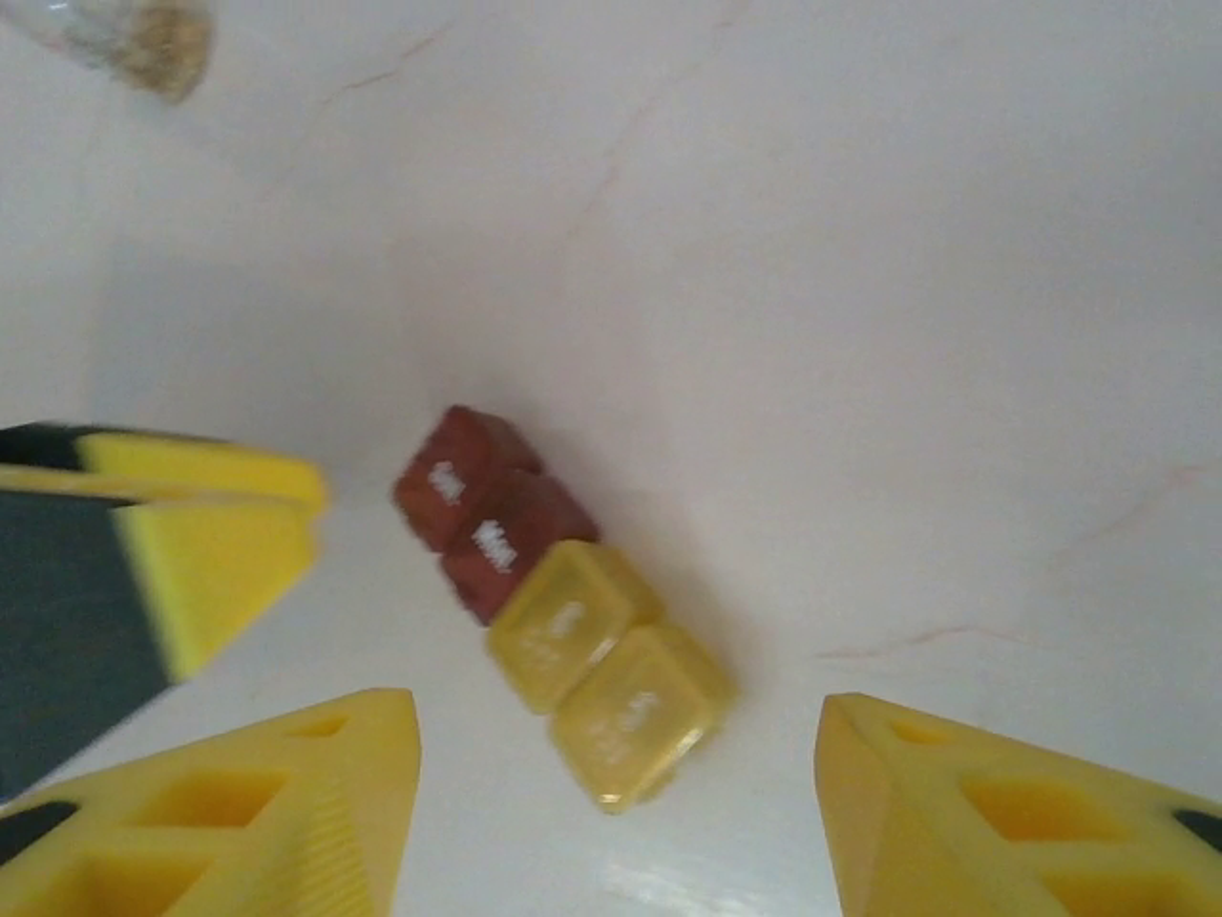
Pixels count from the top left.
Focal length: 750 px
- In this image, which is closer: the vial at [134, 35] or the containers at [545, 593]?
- The containers, I think.
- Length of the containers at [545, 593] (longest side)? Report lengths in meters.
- It comes to about 0.043 meters.
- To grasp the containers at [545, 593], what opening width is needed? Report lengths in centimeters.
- Close to 2.8 centimeters.
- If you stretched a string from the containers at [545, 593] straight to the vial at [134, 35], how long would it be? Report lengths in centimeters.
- My estimate is 34.3 centimeters.
